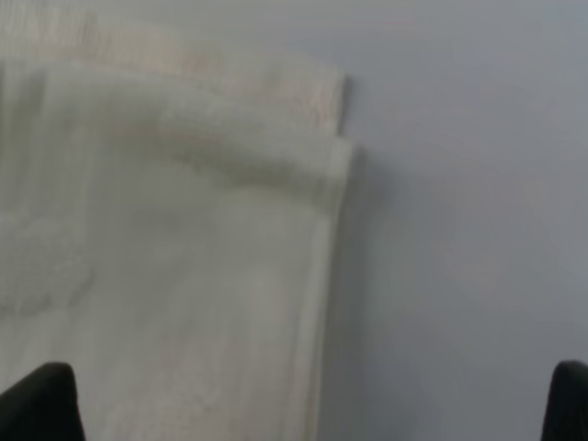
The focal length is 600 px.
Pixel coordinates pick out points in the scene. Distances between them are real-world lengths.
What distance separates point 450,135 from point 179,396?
0.405 ft

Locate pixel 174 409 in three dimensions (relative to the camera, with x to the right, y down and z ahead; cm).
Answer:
(-3.5, 5.6, 18.0)

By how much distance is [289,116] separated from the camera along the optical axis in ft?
0.65

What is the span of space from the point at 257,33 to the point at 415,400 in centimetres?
13.1

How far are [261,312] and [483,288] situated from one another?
77 mm

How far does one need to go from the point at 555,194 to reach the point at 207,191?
0.399ft

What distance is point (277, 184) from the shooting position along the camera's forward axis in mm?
190

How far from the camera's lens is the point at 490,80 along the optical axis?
8.38 inches

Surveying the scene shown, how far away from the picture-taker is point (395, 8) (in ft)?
0.68

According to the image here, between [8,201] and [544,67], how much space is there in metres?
0.18

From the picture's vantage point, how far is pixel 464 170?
209mm

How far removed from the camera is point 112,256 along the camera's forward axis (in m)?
0.18

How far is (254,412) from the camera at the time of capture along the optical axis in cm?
18.3

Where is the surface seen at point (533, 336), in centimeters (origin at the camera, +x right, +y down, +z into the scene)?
(8.2, 4.0, 21.0)

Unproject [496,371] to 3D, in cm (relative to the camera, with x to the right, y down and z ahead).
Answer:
(6.8, 5.1, 20.6)

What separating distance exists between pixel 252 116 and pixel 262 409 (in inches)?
3.52

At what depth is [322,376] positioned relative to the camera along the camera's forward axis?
195 millimetres

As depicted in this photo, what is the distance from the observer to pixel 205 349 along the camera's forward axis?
0.606 ft
